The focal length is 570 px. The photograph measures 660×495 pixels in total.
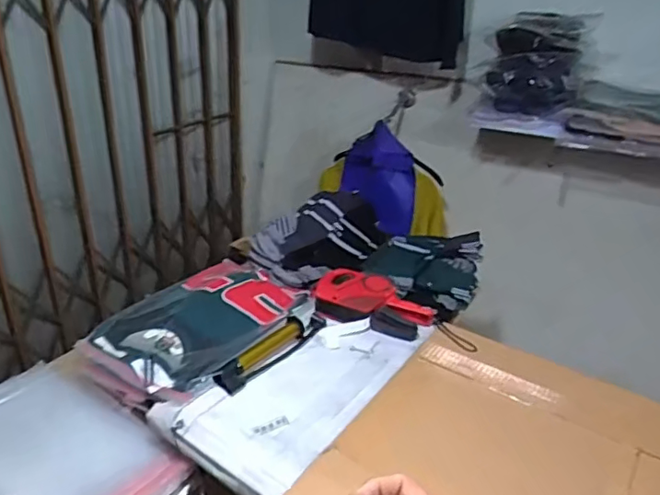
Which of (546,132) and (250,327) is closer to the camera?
(250,327)

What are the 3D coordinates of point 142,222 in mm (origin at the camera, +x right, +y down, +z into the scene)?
(-686, -93, 2076)

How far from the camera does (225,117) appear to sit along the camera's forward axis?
7.424 feet

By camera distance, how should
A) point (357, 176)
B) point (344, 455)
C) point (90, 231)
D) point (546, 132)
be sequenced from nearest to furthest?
point (344, 455) → point (546, 132) → point (357, 176) → point (90, 231)

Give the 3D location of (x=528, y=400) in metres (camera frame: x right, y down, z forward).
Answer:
(0.302, 0.233, 0.879)

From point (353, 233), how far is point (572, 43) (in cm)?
72.2

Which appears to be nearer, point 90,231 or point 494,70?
point 494,70

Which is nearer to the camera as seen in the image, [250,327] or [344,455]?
[344,455]

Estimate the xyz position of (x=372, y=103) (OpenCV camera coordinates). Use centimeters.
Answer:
(14.8, -50.6, 200.7)

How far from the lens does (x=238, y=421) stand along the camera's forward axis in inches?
33.31

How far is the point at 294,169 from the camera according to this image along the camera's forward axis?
7.224 feet

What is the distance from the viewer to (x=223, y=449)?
2.648 ft

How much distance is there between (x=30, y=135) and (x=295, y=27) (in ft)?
3.098

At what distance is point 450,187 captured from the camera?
7.360 ft

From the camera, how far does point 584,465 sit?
0.776 metres

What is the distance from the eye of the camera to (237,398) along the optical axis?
0.885 metres

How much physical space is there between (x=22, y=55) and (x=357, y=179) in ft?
3.334

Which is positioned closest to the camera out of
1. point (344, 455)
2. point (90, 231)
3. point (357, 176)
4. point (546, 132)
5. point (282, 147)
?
point (344, 455)

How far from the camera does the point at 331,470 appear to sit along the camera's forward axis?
76.7cm

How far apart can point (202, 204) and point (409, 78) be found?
969 millimetres

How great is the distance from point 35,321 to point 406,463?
1.504 meters

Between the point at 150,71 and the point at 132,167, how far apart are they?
1.103ft

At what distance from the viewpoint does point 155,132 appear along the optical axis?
2.022 metres
